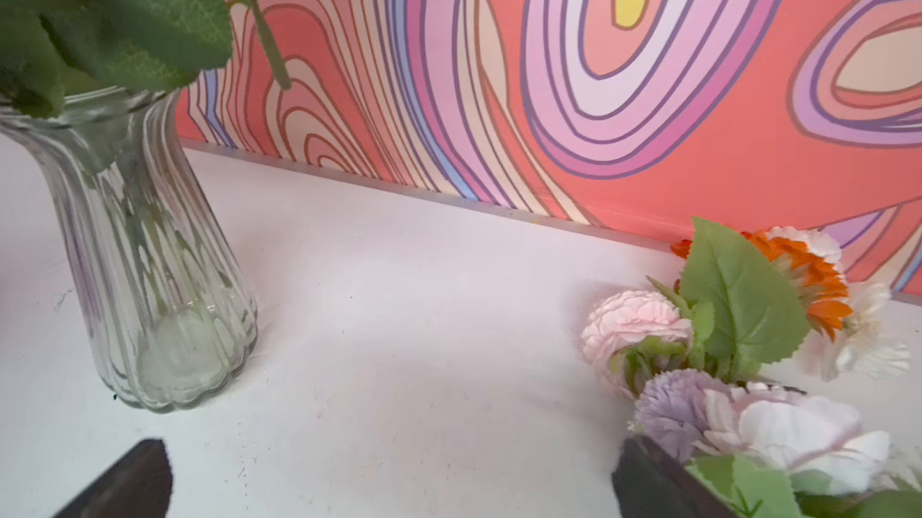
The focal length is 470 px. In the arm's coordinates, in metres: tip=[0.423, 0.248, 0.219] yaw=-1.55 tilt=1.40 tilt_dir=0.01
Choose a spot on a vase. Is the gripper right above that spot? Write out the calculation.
Vase: pixel (162, 291)
Where the gripper would land: below the image
Gap right in the image ≈ -0.127 m
Gap up in the image ≈ 0.133 m
Image right, in the arm's axes = (cos(yaw), sin(yaw)) = (cos(-1.55), sin(-1.55)) = (0.021, -1.000)
Image up, in the arm's axes = (-sin(yaw), cos(yaw)) = (1.000, 0.021)
Move = gap right × image right + gap up × image up = -0.127 × (0.021, -1.000) + 0.133 × (1.000, 0.021) = (0.130, 0.130) m
Goal = tip + move = (0.423, 0.248) + (0.130, 0.130) = (0.553, 0.378) m
Length of the move = √(0.130² + 0.130²) = 0.184 m
Lined up (within 0.02 m)? 0.184 ≥ 0.02, so no
